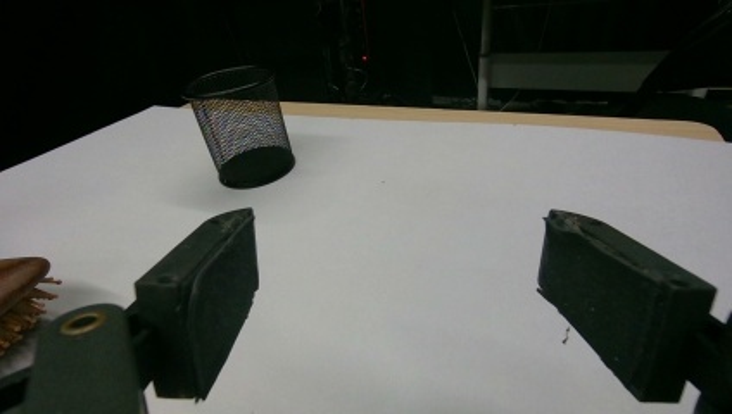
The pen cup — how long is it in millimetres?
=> 127
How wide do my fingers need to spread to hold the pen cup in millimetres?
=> 74
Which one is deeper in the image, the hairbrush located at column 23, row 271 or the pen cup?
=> pen cup
